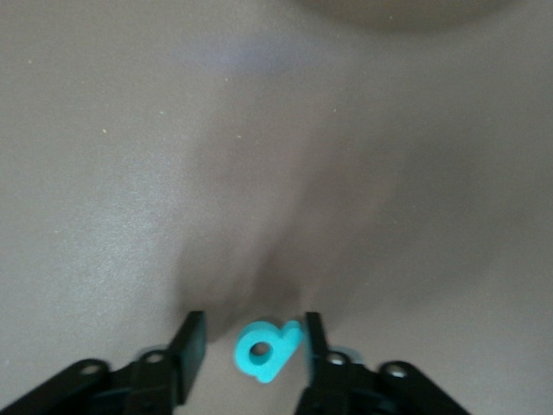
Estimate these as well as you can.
<question>please estimate depth for the surface at <87, 271></question>
<answer>15.3 cm</answer>
<question>How far does the camera sit from the surface at <357, 310>?</question>
<answer>16.2 cm</answer>
<question>How far is the surface at <501, 264> from me, looking through this camera?</question>
<answer>16.3 cm</answer>
<question>Does the surface at <16, 15> fall at a range of less than 10 cm from the camera? Answer yes or no.</question>
<answer>no</answer>
<question>Find the real distance, not the image one, between the surface at <398, 194> and the surface at <357, 310>.</question>
<answer>5.9 cm</answer>
